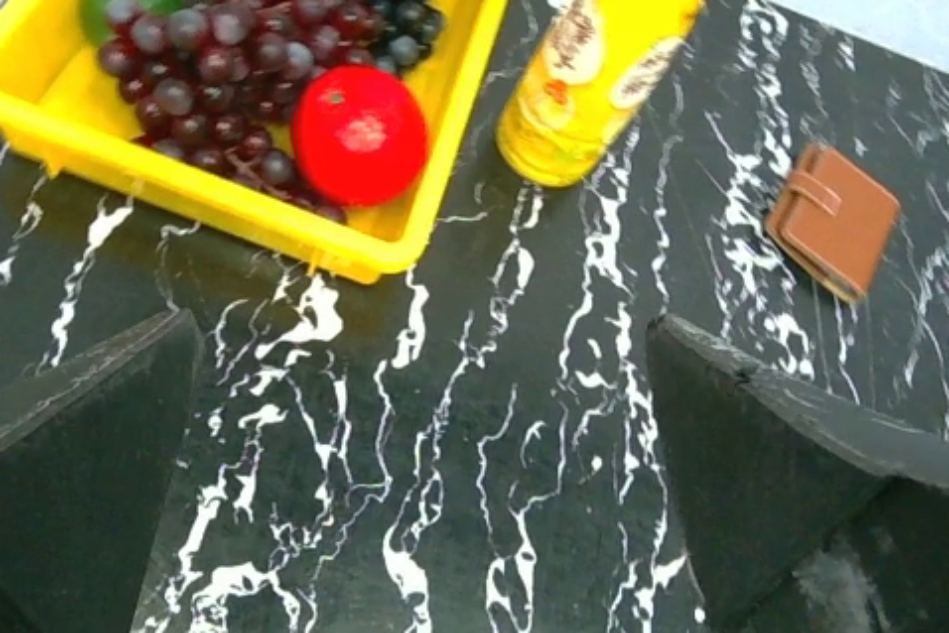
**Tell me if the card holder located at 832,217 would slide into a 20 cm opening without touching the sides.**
yes

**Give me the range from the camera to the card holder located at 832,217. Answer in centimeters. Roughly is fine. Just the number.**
54

